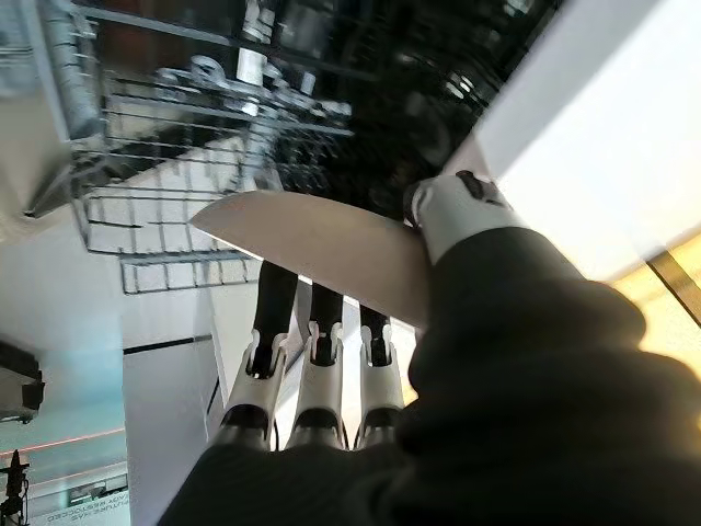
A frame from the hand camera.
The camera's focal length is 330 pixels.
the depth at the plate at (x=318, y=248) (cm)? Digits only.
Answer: 9.8
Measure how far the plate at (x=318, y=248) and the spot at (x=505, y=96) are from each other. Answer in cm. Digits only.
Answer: 19.1
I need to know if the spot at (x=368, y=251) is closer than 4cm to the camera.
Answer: no
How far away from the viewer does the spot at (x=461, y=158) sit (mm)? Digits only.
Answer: 245
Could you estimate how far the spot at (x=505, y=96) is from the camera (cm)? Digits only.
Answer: 21.5
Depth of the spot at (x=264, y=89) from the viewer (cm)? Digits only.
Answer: 38.9
